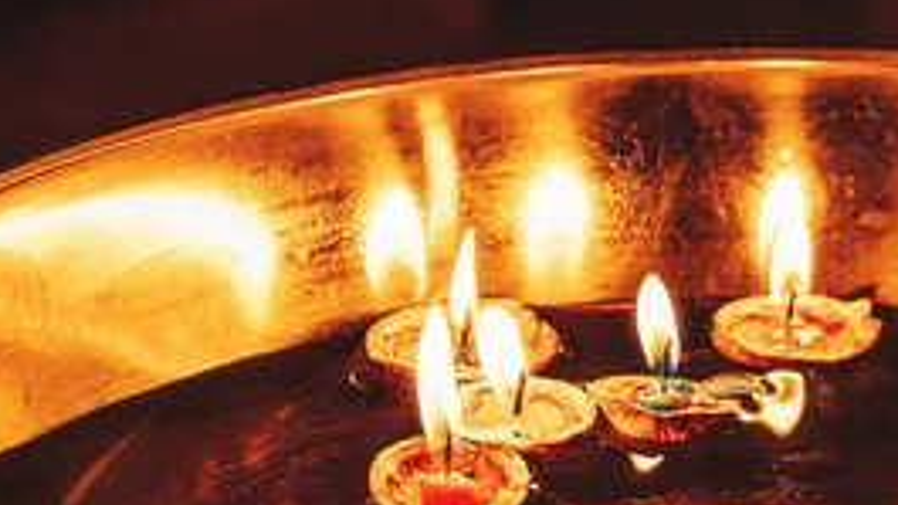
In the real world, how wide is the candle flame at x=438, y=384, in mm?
Approx. 12 mm
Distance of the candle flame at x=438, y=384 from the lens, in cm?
Approx. 90.4 cm
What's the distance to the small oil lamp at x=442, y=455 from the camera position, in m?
Approx. 0.911 m
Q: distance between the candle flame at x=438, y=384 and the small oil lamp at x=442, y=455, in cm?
Approx. 2.3 cm
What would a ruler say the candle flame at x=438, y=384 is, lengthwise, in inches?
Approx. 1.9 in
